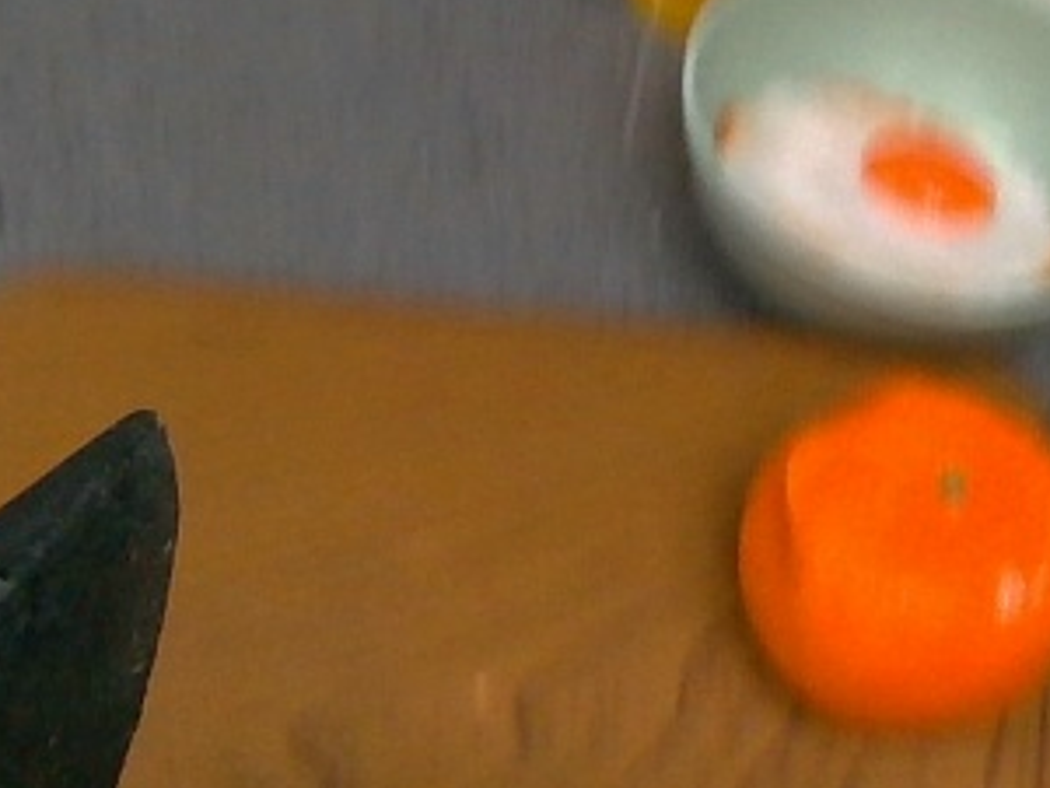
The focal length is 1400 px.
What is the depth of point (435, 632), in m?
0.312
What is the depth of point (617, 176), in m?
0.420
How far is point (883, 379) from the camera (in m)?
0.372
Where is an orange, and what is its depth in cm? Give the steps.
Pixel: (908, 527)
Opposite edges: (910, 376), (910, 726)
Size in the image = 726 - 376 = 350 px
True size ≈ 7.2 cm
Distance from the camera = focal length × true size / size in the image = 1400 × 7.2 / 350 = 28.8 cm
